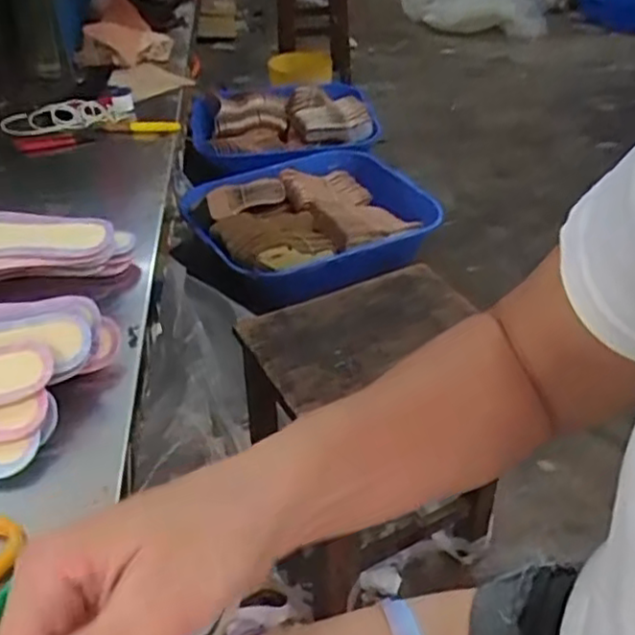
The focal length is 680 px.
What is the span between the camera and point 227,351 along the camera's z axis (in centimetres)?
141.5

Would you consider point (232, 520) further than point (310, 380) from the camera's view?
No

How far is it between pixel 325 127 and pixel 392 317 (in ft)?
3.853

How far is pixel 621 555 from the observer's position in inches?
9.30

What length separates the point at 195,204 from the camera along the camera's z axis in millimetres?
1650

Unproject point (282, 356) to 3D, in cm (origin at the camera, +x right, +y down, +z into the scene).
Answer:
(-4.6, 5.1, 88.7)

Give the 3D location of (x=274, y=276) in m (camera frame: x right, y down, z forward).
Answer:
(-0.095, -0.091, 1.511)

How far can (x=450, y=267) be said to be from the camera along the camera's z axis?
1.788 metres

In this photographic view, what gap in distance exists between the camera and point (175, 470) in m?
1.121

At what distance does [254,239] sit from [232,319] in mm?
227

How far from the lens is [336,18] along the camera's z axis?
2.688 meters

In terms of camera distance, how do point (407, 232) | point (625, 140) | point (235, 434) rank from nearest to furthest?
point (235, 434), point (407, 232), point (625, 140)

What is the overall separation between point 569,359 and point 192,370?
105.1 cm

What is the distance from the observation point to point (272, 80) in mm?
2262

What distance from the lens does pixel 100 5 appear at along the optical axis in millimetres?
926

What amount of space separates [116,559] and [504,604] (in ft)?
1.108

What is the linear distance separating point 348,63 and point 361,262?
1.370 m

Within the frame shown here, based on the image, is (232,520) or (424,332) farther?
(424,332)

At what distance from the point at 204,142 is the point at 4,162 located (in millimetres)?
1245

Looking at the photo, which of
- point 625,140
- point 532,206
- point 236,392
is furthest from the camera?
point 625,140

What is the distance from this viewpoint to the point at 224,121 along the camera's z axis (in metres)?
2.036

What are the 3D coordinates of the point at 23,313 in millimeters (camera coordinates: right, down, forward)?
(-205, -3, 475)

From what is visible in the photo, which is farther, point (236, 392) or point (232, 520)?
point (236, 392)
